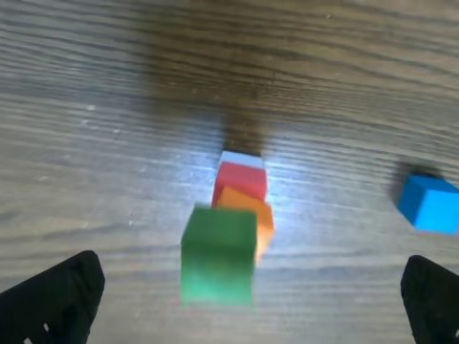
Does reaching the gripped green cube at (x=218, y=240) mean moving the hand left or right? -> Left
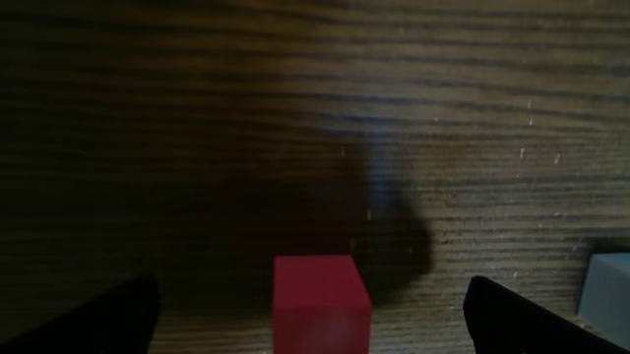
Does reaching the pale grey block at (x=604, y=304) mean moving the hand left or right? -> Right
